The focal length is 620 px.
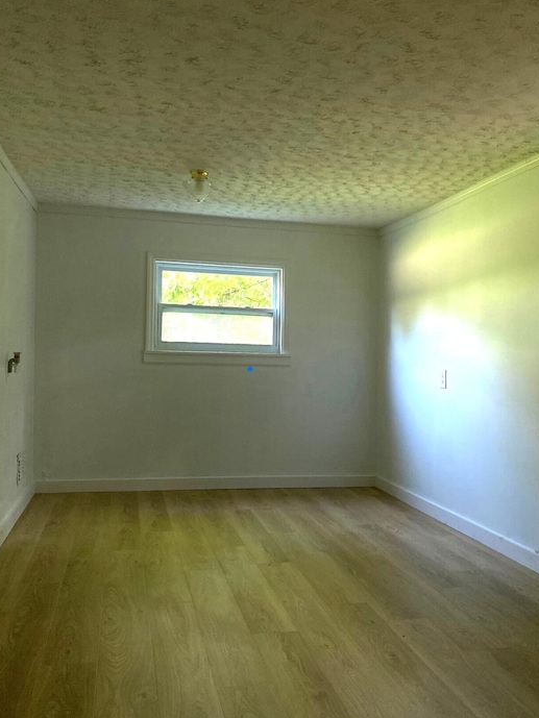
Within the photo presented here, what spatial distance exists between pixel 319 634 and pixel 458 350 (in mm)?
2348

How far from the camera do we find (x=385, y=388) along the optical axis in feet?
18.0

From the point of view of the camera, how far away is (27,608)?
283cm

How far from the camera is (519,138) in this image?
321 cm

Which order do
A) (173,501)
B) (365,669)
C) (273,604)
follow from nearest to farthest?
(365,669)
(273,604)
(173,501)

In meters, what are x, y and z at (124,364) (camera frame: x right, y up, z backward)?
(-1.21, -0.04, -5.17)

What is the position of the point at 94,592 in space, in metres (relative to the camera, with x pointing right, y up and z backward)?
(-0.86, -1.14, -3.03)

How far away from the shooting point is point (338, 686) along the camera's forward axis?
2.22m

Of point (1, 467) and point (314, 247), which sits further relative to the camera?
point (314, 247)

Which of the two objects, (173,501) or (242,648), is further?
(173,501)

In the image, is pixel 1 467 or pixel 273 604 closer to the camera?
pixel 273 604

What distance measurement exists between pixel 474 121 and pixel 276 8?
4.44 ft

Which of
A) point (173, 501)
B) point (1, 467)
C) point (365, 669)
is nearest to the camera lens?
point (365, 669)

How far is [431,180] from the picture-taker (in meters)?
4.01

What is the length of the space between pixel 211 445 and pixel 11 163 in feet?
8.82

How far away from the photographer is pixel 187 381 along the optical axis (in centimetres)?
528

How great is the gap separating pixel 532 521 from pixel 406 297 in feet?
7.24

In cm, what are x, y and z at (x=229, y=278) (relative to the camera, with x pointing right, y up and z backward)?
(-35, 71, -546)

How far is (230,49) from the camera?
7.67ft

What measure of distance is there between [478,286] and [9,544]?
3351 mm

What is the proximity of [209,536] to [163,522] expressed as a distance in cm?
45

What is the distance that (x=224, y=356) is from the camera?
5344mm

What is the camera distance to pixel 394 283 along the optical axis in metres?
5.35
